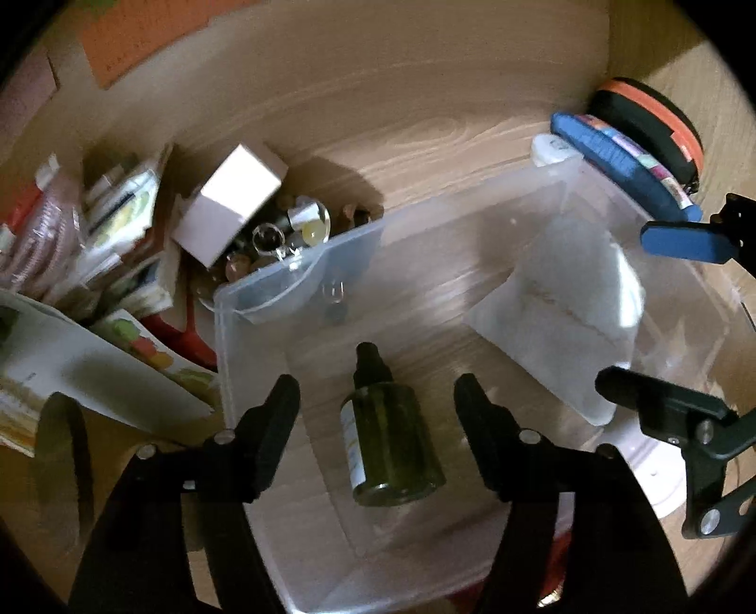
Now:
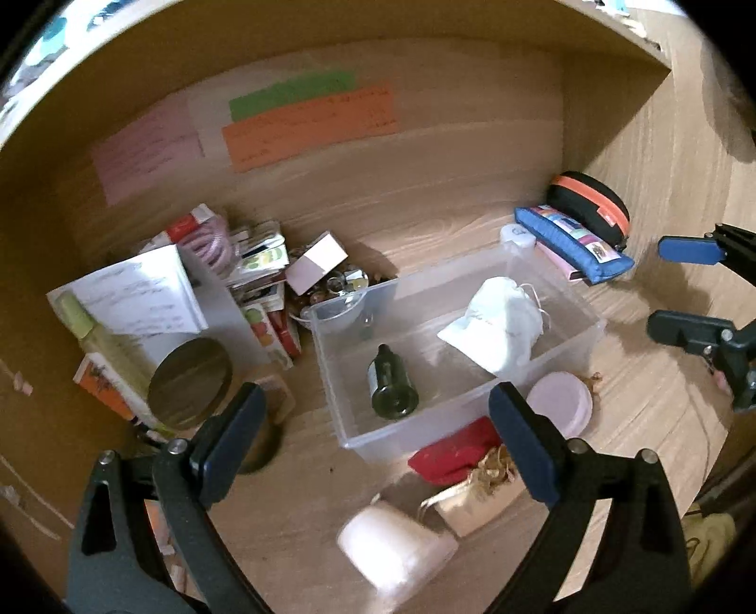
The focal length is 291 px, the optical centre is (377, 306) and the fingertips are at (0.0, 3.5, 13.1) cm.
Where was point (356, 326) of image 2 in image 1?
[316, 303]
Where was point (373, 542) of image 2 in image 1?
out of view
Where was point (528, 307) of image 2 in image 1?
[632, 286]
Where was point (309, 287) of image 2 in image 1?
[224, 248]
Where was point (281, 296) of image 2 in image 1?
[166, 281]
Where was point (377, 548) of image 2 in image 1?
out of view
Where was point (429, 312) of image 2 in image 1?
[443, 267]
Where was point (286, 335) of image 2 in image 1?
[195, 340]
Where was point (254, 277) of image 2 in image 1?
[104, 263]
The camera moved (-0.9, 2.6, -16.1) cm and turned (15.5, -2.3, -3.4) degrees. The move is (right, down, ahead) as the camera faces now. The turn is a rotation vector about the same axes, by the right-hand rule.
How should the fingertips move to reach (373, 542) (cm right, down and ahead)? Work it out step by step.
Match in image 1: out of view, so can't triangulate
Depth by eye: about 14.2 cm
Right of the camera: about -0.3 cm
Down from the camera: about 15.4 cm
From the fingertips = (right, down, depth) - fingertips = (-0.3, 15.4, 14.2) - (0.0, 3.5, 13.1) = (-0.3, 11.9, 1.1) cm
If I closed now, would that point be between the fingertips? no
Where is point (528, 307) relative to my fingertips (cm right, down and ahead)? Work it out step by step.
Match in image 1: (632, 286)
Lens distortion: too large to triangulate
Depth by eye: about 26.7 cm
Right of the camera: about 15.3 cm
Down from the camera: about 0.2 cm
From the fingertips = (right, down, depth) - fingertips = (15.3, 0.2, 26.7) - (0.0, 3.5, 13.1) = (15.3, -3.3, 13.6) cm
If I closed now, would that point be between the fingertips? no
